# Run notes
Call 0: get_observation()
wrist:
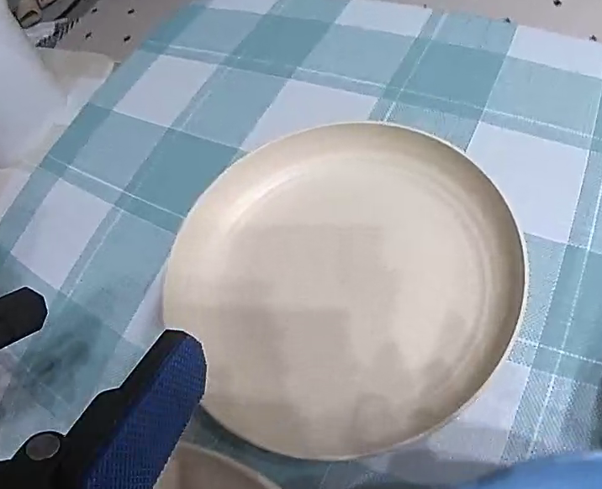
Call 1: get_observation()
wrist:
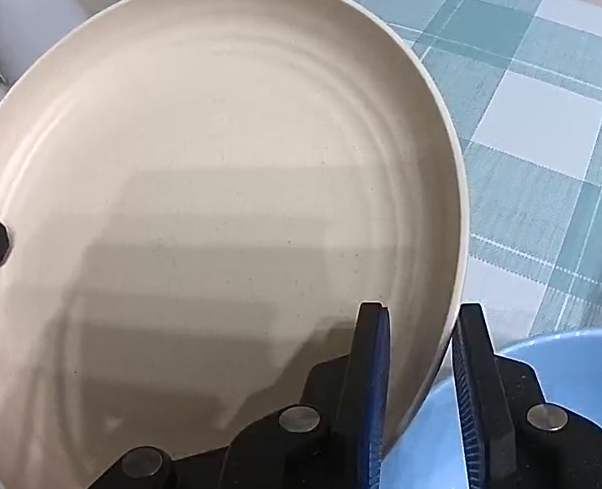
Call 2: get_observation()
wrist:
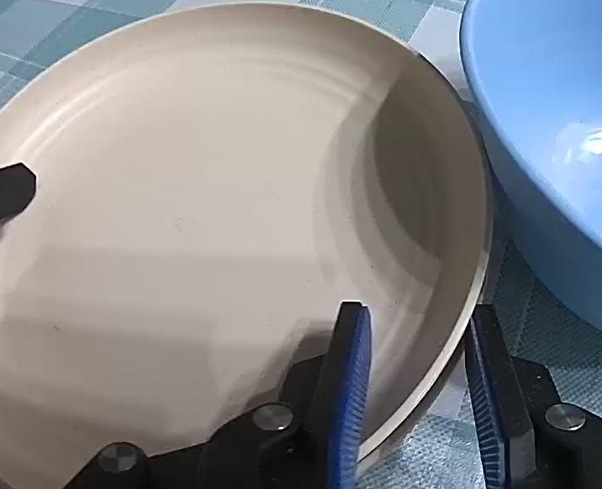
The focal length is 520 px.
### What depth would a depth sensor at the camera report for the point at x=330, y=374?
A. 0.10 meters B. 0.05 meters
A

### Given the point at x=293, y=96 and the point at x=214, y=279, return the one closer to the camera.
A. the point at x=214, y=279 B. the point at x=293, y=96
A

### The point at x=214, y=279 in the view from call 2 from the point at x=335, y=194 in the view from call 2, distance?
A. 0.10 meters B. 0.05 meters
B

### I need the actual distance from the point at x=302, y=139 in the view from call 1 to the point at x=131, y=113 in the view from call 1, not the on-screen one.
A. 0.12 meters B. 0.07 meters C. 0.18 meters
B

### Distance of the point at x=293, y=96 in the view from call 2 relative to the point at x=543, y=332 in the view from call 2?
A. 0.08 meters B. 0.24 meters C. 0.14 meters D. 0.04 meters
C

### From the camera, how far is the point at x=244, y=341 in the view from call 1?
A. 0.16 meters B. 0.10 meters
A

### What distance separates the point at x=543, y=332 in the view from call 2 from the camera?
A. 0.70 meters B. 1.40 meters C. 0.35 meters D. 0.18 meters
D

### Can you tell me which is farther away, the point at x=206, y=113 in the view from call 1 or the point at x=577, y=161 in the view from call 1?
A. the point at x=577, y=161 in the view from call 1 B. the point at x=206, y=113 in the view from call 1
A

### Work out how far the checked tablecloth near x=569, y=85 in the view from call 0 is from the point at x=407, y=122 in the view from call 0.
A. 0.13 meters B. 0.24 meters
A

